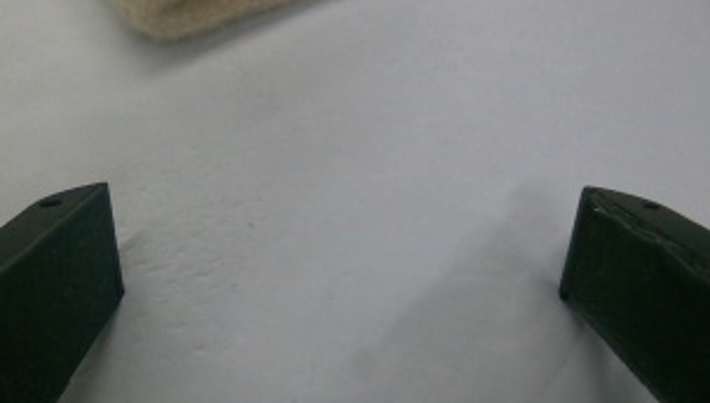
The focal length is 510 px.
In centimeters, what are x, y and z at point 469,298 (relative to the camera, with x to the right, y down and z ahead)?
(2.3, 2.0, 10.3)

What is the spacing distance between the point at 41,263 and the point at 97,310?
1.8cm

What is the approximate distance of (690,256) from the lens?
0.07 m

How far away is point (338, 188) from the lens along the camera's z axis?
0.366 feet

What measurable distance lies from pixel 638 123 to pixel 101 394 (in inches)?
5.23

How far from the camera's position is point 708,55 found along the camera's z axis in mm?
142

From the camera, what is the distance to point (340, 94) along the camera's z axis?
12.3 cm

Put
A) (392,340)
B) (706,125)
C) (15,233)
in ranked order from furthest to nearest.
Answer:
(706,125) → (392,340) → (15,233)

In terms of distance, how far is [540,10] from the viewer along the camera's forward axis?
14.4cm

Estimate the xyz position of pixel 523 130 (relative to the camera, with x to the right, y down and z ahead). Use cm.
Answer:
(3.9, -1.7, 12.4)

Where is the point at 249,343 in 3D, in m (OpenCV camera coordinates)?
(-0.020, 0.027, 0.094)

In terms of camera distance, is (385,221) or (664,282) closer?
(664,282)

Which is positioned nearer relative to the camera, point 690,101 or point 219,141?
point 219,141

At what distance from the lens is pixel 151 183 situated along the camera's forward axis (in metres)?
0.11

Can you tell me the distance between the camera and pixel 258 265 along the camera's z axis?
0.10 meters

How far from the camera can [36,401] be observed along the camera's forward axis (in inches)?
2.51

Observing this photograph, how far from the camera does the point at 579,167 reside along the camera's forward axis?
0.12 metres

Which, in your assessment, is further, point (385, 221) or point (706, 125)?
point (706, 125)

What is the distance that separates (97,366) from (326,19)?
3.87 inches

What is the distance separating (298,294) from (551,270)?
0.172 ft

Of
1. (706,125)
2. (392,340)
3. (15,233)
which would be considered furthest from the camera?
(706,125)

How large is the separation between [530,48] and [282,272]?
0.09m

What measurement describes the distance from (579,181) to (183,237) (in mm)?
88
